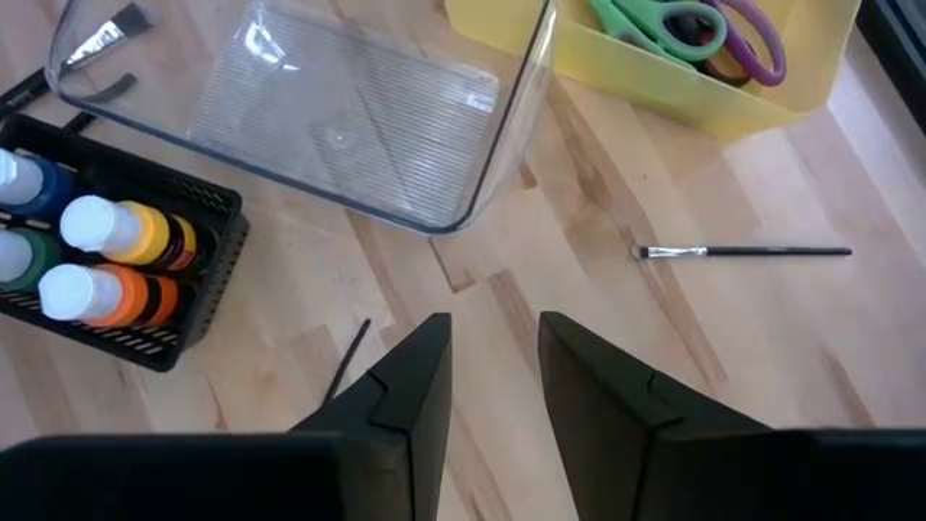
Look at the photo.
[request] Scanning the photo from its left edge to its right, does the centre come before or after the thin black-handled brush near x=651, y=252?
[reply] before
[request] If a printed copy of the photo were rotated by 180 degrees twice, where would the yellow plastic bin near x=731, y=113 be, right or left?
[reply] right
